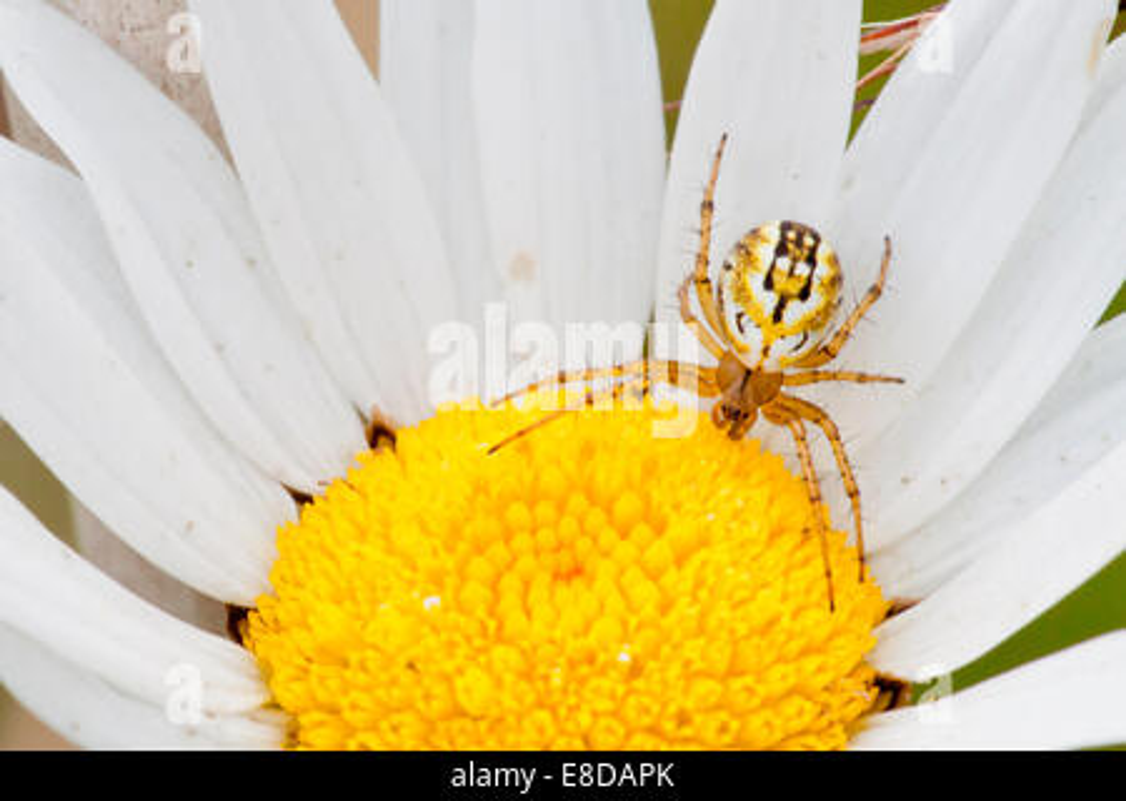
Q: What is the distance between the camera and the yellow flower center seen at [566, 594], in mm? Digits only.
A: 55
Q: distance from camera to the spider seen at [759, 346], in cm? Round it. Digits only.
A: 7
